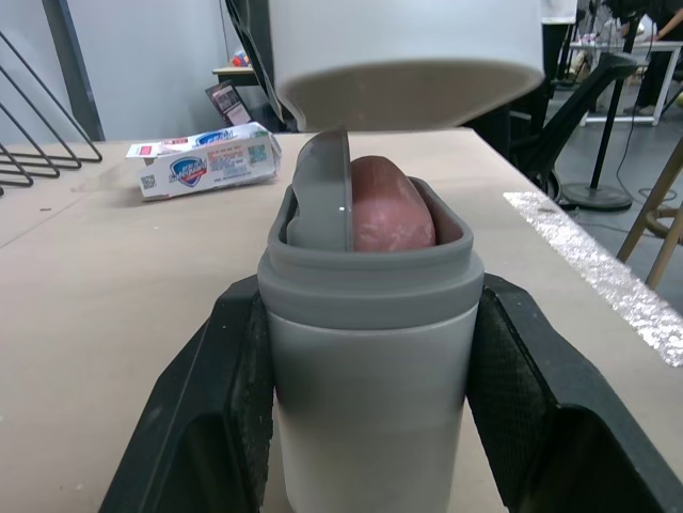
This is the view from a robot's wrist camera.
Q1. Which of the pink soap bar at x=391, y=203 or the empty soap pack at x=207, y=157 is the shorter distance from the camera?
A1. The pink soap bar.

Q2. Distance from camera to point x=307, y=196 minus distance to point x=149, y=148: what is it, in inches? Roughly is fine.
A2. -11 in.

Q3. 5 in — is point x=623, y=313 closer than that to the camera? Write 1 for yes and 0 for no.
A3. 0

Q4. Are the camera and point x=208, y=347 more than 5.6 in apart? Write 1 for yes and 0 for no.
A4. 0

